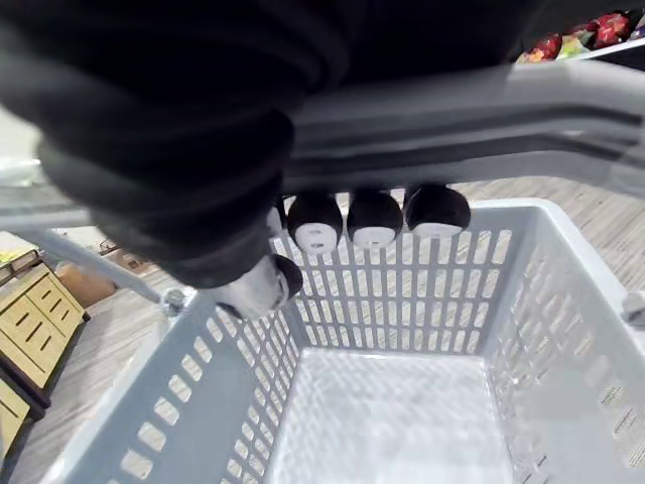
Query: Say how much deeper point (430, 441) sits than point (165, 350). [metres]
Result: 0.109 m
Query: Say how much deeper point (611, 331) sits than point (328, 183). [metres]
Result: 0.056 m
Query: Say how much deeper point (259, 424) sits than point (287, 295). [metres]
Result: 0.183 m
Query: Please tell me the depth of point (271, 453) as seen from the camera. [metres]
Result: 0.303 m
